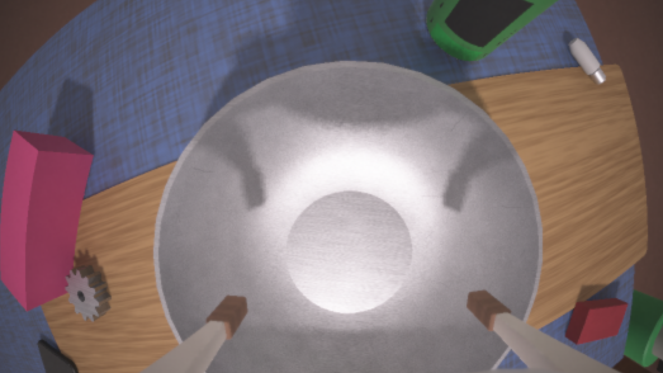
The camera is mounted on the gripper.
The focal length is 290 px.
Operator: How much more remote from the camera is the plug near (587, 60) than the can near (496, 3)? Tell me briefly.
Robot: About 2.2 inches.
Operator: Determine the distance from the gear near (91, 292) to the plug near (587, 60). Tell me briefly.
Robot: My estimate is 17.2 inches.
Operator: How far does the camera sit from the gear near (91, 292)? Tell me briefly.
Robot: Around 6.4 inches.
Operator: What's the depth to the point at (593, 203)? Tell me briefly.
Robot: I'd say 6.9 inches.
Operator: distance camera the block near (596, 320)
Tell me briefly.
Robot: The camera is 6.2 inches from the block near (596, 320).
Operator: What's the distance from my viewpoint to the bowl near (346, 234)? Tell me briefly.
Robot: Its depth is about 6.8 inches.
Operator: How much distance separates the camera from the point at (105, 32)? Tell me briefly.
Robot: Roughly 6.9 inches from the viewpoint.
